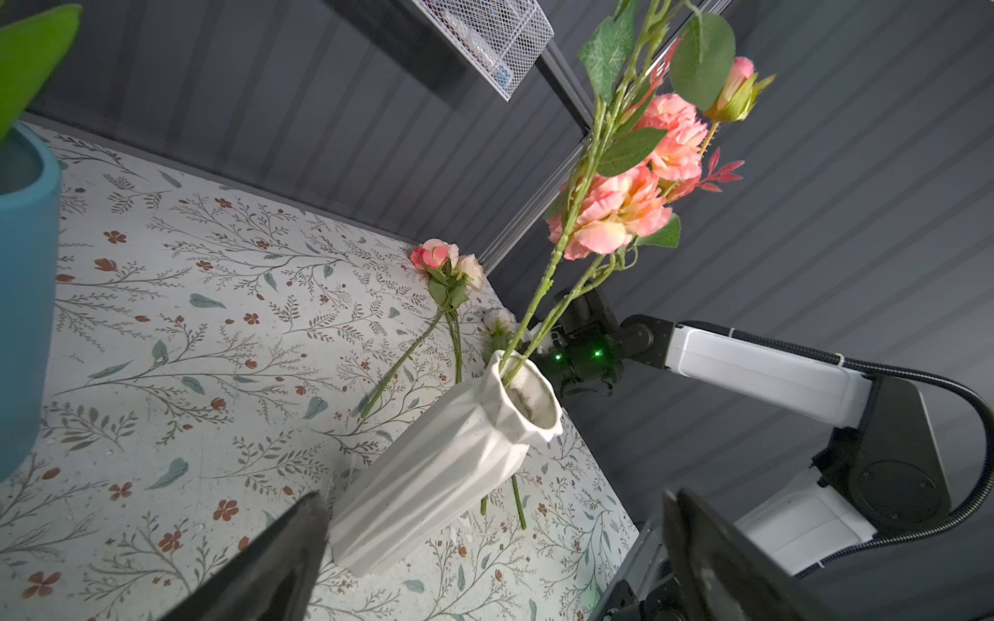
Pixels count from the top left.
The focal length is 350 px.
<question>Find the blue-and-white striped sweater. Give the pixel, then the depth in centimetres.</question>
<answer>I can't spot any blue-and-white striped sweater.</answer>
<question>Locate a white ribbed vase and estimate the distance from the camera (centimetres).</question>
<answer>446,468, 25.1 cm</answer>
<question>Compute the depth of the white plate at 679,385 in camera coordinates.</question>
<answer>I can't tell, because I don't see any white plate.</answer>
